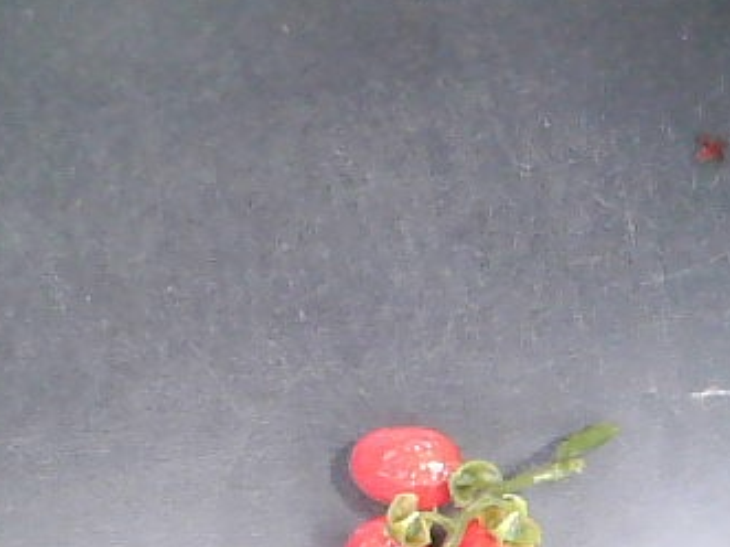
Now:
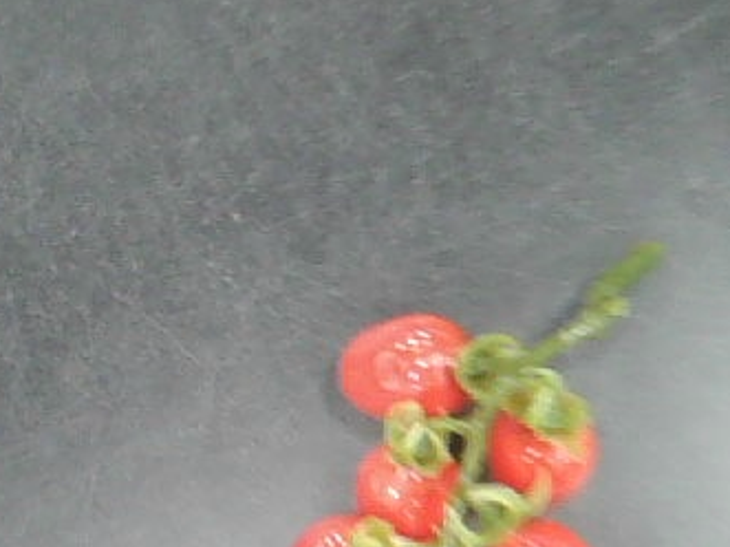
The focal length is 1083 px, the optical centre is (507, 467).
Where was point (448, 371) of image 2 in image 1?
[441, 477]
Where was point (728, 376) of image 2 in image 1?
[641, 539]
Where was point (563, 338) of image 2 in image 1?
[534, 478]
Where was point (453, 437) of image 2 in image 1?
[436, 528]
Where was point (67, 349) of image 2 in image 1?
[139, 376]
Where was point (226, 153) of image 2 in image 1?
[306, 263]
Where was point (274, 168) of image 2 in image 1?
[340, 286]
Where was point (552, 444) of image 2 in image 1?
out of view
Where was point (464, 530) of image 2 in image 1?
out of view
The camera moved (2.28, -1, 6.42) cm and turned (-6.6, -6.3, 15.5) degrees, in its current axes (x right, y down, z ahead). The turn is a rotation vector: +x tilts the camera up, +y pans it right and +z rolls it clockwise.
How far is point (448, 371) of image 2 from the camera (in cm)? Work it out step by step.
Match in image 1: (441, 477)
Lens distortion: small
Corrected for the turn = (441, 477) rotated by (6.6, 6.3, -15.5) degrees = (547, 355)
Parallax in x = 547 − 448 = 99 px
Pixels from centre = 547 − 507 = 40 px
Depth = (focal length × move right − pixels from centre × move ahead) / parallax = (1083 × 2.28 − 40 × 6.42) / 99 = (2469.24 − 256.8) / 99 = 2212.44 / 99 = 22.3 cm
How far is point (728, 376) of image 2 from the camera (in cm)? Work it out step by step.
Match in image 1: (641, 539)
Lens distortion: small
Corrected for the turn = (641, 539) rotated by (6.6, 6.3, -15.5) degrees = (761, 360)
Parallax in x = 761 − 728 = 33 px
Pixels from centre = 761 − 507 = 254 px
Depth = (focal length × move right − pixels from centre × move ahead) / parallax = (1083 × 2.28 − 254 × 6.42) / 33 = (2469.24 − 1630.68) / 33 = 838.56 / 33 = 25.4 cm
